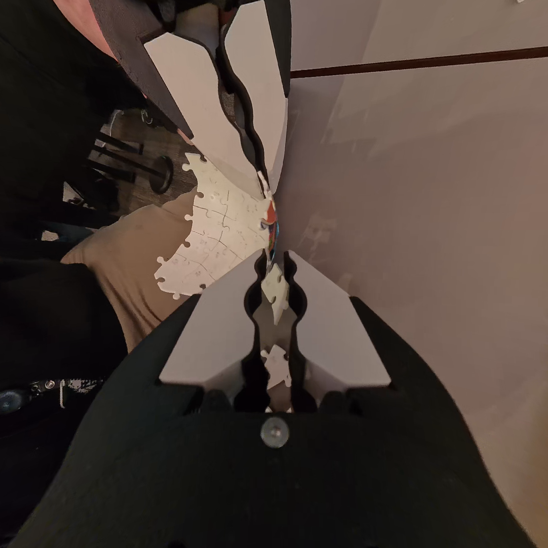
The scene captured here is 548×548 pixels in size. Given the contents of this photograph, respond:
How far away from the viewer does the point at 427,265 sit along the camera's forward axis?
0.439 feet

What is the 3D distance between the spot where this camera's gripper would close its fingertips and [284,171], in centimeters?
8.0

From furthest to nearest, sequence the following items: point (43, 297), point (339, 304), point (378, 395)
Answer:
point (43, 297) > point (339, 304) > point (378, 395)

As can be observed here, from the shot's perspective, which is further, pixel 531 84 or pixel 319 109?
pixel 319 109

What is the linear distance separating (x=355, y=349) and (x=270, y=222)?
0.095 m

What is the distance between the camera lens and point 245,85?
0.126m

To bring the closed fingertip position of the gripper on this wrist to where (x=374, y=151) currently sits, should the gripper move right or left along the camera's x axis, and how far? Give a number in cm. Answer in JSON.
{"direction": "right", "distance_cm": 6.6}

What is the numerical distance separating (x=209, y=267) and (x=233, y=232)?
3.8 cm

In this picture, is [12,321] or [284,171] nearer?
[284,171]

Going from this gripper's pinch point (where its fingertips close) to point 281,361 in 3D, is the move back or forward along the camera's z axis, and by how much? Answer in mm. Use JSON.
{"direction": "forward", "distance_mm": 29}

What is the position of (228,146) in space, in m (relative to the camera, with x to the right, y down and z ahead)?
(-0.027, -0.075, 0.135)

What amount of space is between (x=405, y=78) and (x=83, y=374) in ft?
1.384

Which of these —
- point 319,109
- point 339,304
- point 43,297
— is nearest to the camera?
point 339,304

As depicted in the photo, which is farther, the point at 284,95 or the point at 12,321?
the point at 12,321

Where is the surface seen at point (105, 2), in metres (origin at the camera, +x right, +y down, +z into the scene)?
(-0.073, -0.117, 0.099)

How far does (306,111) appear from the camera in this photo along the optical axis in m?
0.182

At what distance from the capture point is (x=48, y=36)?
0.174m

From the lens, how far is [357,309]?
89 mm

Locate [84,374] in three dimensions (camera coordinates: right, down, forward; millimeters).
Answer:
(-232, 123, 282)

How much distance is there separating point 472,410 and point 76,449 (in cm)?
16.5

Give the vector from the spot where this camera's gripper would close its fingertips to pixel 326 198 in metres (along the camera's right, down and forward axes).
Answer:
(0.038, -0.041, 0.017)

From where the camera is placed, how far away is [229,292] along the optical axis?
0.097 m

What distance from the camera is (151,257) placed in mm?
347

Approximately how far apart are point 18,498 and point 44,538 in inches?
14.03

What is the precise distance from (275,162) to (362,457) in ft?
0.493

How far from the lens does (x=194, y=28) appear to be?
4.80 inches

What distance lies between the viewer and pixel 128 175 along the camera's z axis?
1726 millimetres
